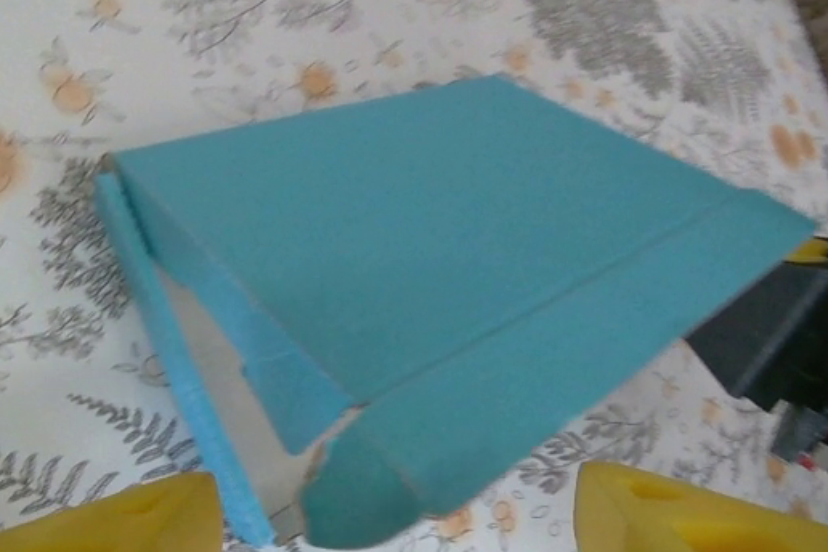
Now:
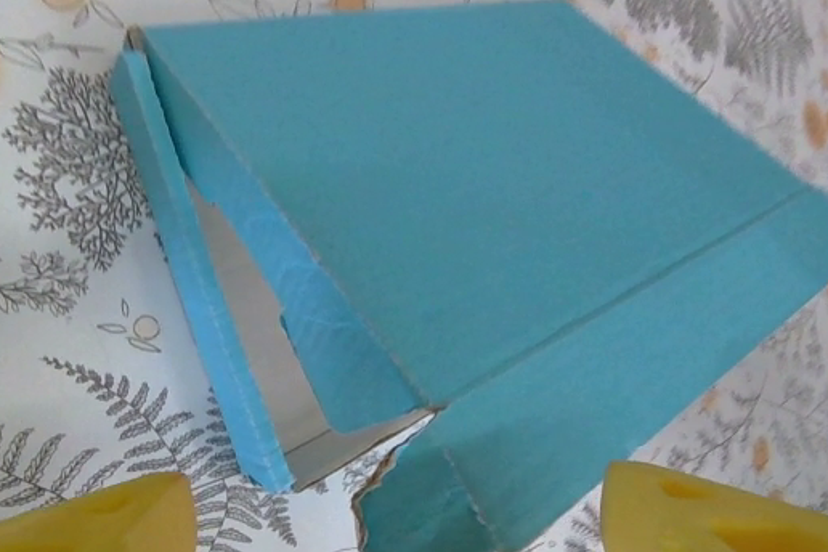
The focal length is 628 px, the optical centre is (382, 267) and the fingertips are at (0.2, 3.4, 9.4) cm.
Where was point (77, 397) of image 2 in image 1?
[98, 427]
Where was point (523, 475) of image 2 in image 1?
[449, 449]
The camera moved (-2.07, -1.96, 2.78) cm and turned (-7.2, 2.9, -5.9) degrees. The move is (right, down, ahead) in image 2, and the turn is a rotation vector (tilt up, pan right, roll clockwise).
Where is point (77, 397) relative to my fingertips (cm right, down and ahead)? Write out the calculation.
Same point in image 1: (98, 427)
Lens distortion: small
Corrected for the turn = (98, 427) rotated by (7.2, -2.9, 5.9) degrees = (54, 317)
Shift in y = 317 - 397 = -80 px
Pixels from centre = 317 - 267 = 50 px
Depth = (focal length * move down - pixels from centre * move ahead) / shift = (628 * (-1.96) - 50 * 2.78) / (-80) = (-1230.88 - 139) / (-80) = -1369.88 / (-80) = 17.1 cm
Right of the camera = (x - centre x) * depth / focal length = (77 - 382) * 17.1 / 628 = -8.3 cm
Down from the camera = (y - centre y) * depth / focal length = (397 - 267) * 17.1 / 628 = 3.5 cm
From the fingertips = (right, down, depth) - fingertips = (-8.3, 3.5, 17.1) - (0.2, 3.4, 9.4) = (-8.5, 0.1, 7.7) cm
Would closing now pinch that exact spot? no
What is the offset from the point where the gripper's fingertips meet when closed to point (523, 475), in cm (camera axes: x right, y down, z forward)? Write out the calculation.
Same point in image 1: (449, 449)
Lens distortion: small
Corrected for the turn = (449, 449) rotated by (7.2, -2.9, 5.9) degrees = (401, 370)
Shift in x = 401 - 523 = -122 px
Pixels from centre = 401 - 382 = 19 px
Depth = (focal length * move right - pixels from centre * move ahead) / shift = (628 * (-2.07) - 19 * 2.78) / (-122) = (-1299.96 - 52.82) / (-122) = -1352.78 / (-122) = 11.1 cm
Right of the camera = (x - centre x) * depth / focal length = (523 - 382) * 11.1 / 628 = 2.5 cm
Down from the camera = (y - centre y) * depth / focal length = (475 - 267) * 11.1 / 628 = 3.7 cm
From the fingertips = (right, down, depth) - fingertips = (2.5, 3.7, 11.1) - (0.2, 3.4, 9.4) = (2.3, 0.3, 1.7) cm
Would closing now pinch that exact spot? maybe
